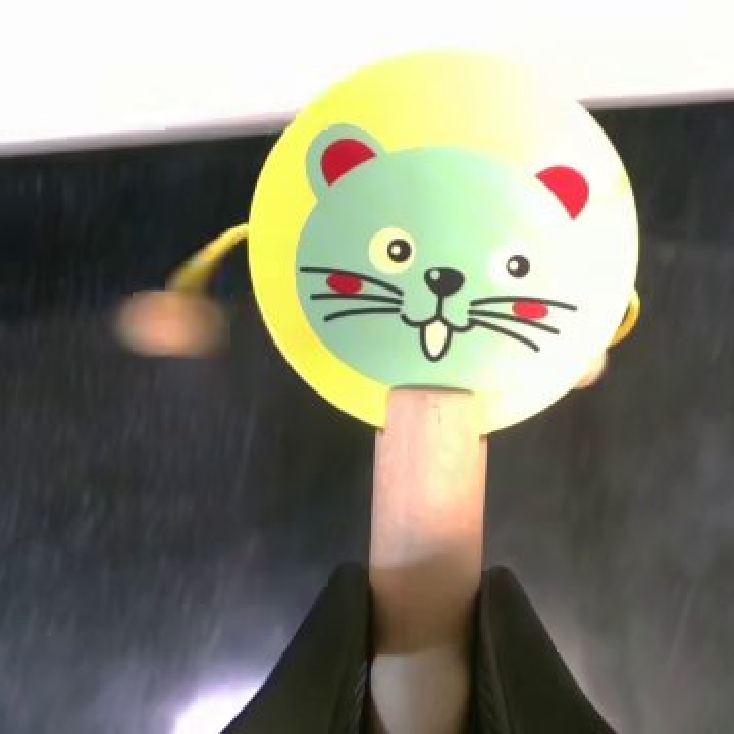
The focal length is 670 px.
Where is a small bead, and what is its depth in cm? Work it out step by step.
Position in the image: (158, 323)
Edges: (117, 324), (227, 324)
Size in pixels = 227 - 117 = 110 px
Actual size ≈ 4.0 cm
Distance = focal length * actual size / size in pixels = 670 * 4.0 / 110 = 24.4 cm
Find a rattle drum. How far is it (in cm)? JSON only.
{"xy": [443, 241], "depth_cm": 7.6}
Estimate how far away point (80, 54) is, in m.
0.17
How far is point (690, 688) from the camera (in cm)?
24.8
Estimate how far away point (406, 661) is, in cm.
7.7
